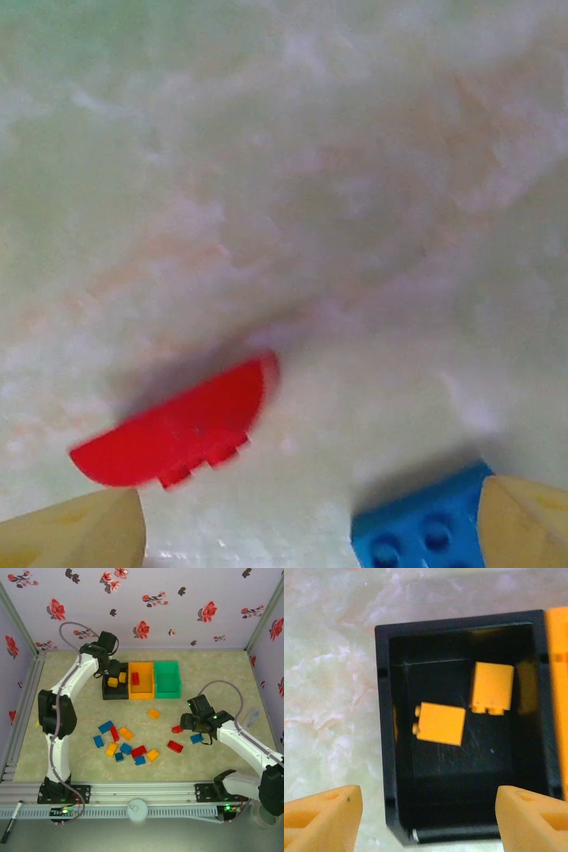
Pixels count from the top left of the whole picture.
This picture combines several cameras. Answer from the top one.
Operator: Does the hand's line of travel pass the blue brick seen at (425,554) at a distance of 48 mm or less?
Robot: No
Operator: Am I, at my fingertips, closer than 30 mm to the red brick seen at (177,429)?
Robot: No
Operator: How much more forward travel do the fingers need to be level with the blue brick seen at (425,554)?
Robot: 39 mm
